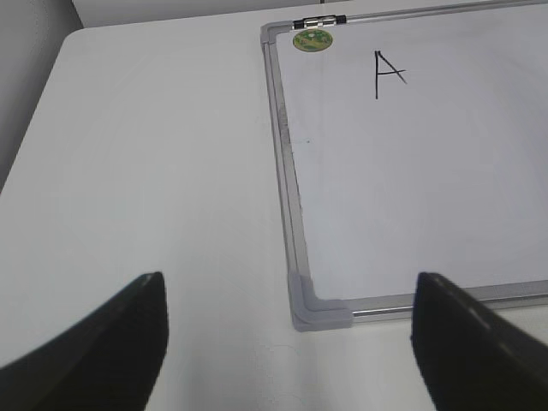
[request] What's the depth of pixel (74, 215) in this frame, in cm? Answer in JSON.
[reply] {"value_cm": 42.7}
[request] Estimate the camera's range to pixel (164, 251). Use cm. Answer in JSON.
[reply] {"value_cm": 39.4}
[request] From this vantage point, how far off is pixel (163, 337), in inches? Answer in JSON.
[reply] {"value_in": 4.7}
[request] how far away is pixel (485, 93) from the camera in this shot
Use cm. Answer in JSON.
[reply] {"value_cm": 49.4}
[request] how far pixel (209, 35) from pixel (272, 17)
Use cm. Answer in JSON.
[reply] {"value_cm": 10.0}
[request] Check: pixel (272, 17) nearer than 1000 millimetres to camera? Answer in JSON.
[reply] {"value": true}
